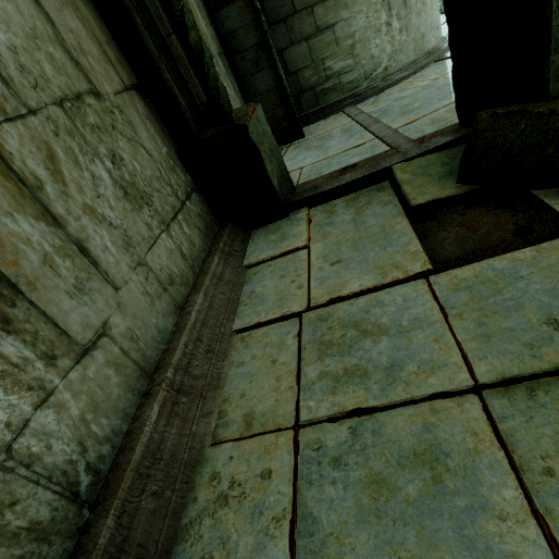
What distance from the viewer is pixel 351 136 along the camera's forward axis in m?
5.18

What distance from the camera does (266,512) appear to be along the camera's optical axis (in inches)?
51.6

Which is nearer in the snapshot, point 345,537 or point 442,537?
point 442,537

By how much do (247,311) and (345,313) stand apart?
771 mm

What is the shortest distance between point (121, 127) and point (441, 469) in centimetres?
276

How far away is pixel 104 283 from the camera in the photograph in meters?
1.93

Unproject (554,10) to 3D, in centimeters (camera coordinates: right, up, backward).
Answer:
(195, 190, -245)

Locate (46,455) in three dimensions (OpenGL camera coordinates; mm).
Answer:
(-891, -679, -1362)

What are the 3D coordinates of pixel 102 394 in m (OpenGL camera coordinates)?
(-0.83, -0.55, -1.68)

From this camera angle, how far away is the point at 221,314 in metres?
2.52

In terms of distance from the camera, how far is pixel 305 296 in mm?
2349

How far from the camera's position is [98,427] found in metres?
1.60

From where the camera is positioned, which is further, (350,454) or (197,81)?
(197,81)

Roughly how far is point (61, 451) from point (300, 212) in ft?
8.73

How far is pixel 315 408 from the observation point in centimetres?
160

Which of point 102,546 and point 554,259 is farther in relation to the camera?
point 554,259

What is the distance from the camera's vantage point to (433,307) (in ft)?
5.85

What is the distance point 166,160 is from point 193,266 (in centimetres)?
93

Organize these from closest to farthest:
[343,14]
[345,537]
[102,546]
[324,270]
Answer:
1. [345,537]
2. [102,546]
3. [324,270]
4. [343,14]

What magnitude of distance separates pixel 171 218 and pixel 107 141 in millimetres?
643

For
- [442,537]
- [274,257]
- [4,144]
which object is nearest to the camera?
[442,537]

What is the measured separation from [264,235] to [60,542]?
8.48 feet

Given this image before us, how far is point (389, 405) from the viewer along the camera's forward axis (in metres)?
1.46
